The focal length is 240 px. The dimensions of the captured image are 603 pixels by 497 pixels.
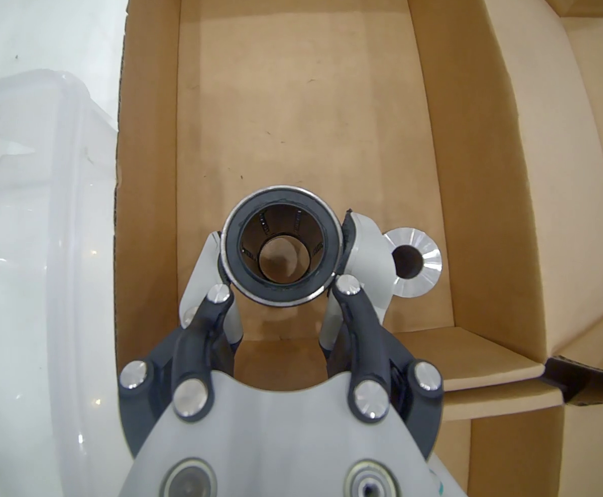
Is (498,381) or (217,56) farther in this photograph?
(217,56)

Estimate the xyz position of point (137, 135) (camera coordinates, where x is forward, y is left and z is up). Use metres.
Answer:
(0.129, 0.095, 0.065)

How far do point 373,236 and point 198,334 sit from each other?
7.6 cm

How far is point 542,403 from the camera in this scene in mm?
115

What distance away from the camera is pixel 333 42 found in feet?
0.606

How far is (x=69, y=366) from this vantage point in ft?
0.570

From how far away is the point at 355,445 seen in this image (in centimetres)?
5.3

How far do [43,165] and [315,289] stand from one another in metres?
0.242

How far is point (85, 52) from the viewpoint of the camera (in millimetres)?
182

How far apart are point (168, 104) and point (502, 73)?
0.715ft

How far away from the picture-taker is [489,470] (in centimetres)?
16.2

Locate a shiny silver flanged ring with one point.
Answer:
[414,261]

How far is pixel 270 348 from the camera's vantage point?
0.166m

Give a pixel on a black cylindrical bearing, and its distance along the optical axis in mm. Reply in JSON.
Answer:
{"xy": [281, 245], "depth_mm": 180}

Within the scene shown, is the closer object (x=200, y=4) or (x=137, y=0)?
(x=137, y=0)

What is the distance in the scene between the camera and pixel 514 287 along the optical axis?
0.133 meters

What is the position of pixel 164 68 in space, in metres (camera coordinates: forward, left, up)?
(0.158, 0.100, 0.131)

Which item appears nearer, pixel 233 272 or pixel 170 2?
pixel 233 272

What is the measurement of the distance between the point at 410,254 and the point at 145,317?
0.153 meters
